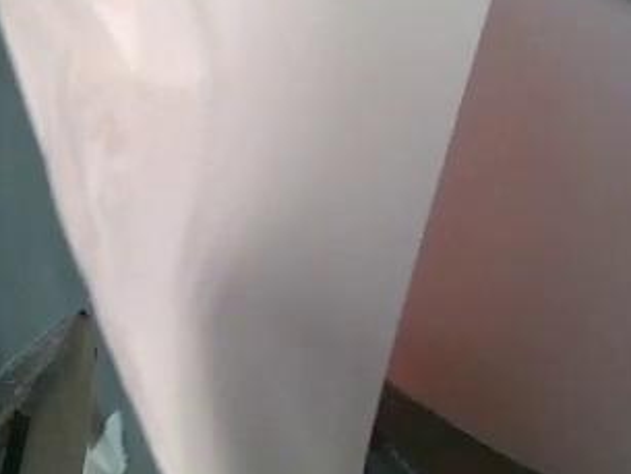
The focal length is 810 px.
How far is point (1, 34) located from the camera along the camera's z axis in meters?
0.463

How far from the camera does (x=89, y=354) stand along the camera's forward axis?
14.1cm

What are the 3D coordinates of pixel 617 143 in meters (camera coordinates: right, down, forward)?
(0.060, -0.019, 0.170)

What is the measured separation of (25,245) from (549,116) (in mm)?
397

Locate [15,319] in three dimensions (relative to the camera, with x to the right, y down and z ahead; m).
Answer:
(-0.210, 0.058, 0.547)

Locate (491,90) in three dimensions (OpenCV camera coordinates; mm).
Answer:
(39, -33, 190)

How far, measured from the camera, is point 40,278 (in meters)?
0.489

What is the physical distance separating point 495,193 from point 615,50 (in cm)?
4.0

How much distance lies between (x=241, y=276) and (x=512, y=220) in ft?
0.203

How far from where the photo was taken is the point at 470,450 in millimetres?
90

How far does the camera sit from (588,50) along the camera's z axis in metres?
0.172

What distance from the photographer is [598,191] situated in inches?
6.78

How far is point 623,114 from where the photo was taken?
0.553 ft

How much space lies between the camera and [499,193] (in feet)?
0.623

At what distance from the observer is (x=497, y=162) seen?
0.623ft
